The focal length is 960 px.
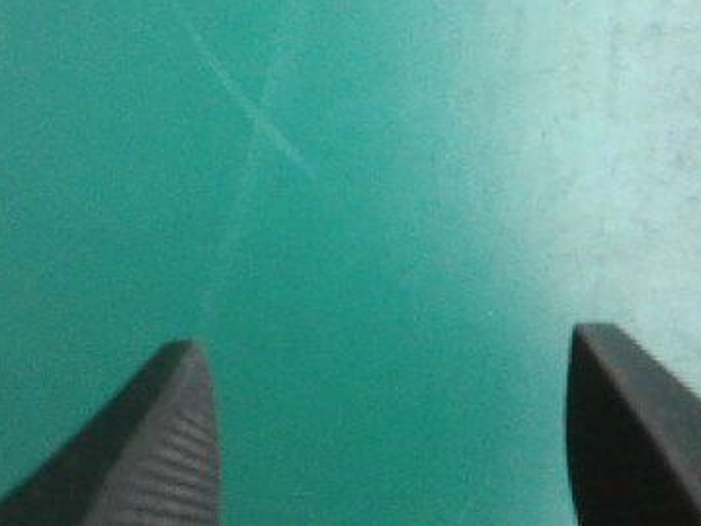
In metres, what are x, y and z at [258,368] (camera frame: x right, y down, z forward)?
(-0.022, 0.025, 0.235)

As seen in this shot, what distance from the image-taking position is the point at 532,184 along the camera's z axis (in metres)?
0.226

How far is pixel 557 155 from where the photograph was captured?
0.740ft

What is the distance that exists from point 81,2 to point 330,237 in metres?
0.089

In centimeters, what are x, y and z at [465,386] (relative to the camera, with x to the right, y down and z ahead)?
(2.7, 2.8, 22.8)

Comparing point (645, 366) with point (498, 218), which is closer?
point (645, 366)

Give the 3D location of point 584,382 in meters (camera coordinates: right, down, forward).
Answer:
(0.026, 0.013, 0.109)

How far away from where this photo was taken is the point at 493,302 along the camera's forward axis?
0.227 metres

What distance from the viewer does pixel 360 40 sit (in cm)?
23.3

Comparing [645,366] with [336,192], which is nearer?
[645,366]

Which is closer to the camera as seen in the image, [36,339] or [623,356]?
[623,356]

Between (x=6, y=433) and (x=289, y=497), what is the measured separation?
0.071m

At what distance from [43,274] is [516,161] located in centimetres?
11.9

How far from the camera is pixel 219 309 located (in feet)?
0.775

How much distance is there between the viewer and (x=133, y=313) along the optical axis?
0.785 feet

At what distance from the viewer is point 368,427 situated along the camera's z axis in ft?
0.758

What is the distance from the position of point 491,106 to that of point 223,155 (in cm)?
6.7

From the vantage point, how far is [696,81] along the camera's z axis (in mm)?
221

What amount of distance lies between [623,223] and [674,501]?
0.147m

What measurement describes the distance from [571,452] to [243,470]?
129mm

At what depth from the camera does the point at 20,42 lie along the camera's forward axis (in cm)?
24.5
